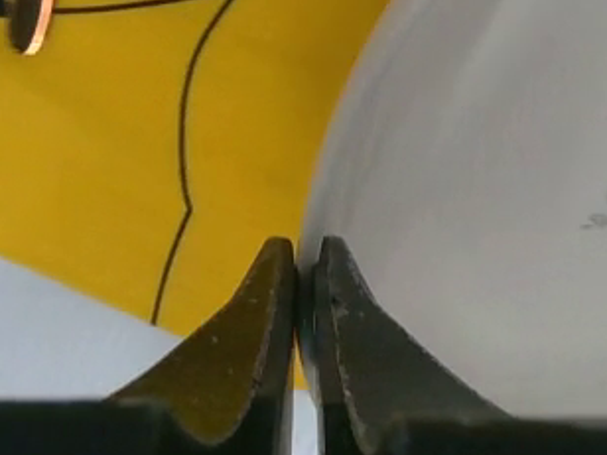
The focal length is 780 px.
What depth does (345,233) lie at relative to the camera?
6.15 inches

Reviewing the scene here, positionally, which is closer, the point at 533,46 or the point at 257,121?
the point at 533,46

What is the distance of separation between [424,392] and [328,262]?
0.161 feet

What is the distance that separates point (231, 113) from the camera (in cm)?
21.5

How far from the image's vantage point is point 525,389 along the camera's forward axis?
7.77 inches

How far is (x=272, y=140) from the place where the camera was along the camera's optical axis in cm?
21.8

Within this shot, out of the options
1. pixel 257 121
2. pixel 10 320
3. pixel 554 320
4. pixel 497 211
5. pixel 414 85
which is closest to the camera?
pixel 414 85

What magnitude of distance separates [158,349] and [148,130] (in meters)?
0.078

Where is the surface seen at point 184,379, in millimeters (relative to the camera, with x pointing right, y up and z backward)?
(-12, -16, -83)

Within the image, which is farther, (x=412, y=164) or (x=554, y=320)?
(x=554, y=320)

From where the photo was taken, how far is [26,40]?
210 millimetres

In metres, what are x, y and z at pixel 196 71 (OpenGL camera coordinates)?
(-0.029, 0.043, -0.210)

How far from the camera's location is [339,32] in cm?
20.1

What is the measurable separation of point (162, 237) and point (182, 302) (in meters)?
0.024

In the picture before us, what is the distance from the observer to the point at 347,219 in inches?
6.11

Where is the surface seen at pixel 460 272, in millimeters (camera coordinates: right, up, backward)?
(36, -10, -177)

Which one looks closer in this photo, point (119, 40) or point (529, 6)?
point (529, 6)

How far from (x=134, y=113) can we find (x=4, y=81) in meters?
0.038

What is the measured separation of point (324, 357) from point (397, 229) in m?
0.076

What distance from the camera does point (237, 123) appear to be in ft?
0.710

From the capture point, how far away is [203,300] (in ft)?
0.812

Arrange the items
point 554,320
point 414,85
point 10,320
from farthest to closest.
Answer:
point 10,320 → point 554,320 → point 414,85
